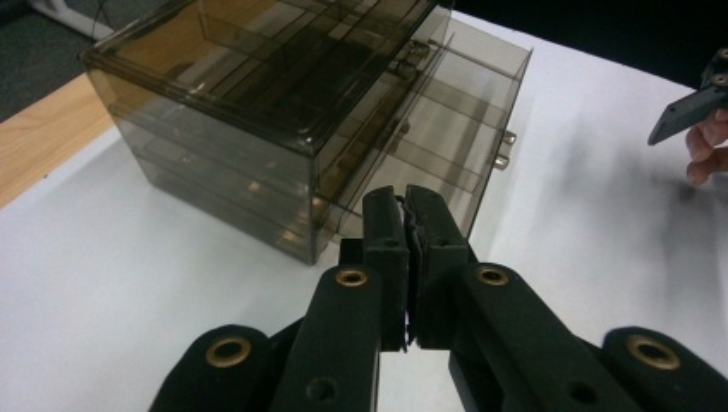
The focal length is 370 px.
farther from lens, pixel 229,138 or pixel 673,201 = Pixel 673,201.
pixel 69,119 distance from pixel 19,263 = 0.154 m.
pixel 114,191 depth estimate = 0.255 m.
